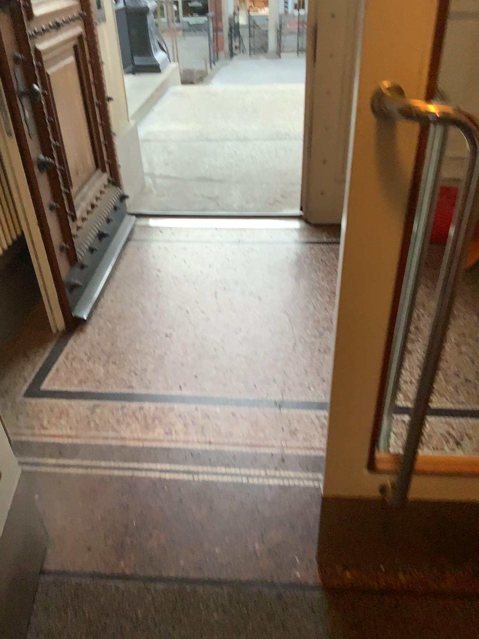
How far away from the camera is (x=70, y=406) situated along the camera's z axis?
6.66 ft

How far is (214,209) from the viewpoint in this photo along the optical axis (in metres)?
3.56

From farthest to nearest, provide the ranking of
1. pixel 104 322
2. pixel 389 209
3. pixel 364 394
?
pixel 104 322 > pixel 364 394 > pixel 389 209

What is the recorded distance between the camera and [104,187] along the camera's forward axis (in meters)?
2.98

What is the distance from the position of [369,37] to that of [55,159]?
1793 millimetres

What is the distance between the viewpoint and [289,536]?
5.11 feet

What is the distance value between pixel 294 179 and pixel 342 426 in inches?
119

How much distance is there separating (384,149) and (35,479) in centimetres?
151

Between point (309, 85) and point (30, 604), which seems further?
point (309, 85)

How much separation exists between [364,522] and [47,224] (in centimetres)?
173

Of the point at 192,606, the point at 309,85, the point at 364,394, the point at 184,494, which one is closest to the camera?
the point at 364,394

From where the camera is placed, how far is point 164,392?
6.88 ft

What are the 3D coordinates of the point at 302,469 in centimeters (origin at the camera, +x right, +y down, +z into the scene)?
(21, 52, 176)

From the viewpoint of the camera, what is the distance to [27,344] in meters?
2.37

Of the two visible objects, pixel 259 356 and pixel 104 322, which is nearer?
pixel 259 356

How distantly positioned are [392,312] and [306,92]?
2471mm

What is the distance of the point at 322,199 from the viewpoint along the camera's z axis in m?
3.30

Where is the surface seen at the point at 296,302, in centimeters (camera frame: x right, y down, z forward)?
(28, -5, 257)

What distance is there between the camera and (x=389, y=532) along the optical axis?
1477 millimetres

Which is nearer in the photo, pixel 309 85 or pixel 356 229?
pixel 356 229

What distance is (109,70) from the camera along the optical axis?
3.45 meters

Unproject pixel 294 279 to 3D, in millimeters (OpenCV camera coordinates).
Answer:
(291, -172, 2758)

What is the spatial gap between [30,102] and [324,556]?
1934 mm
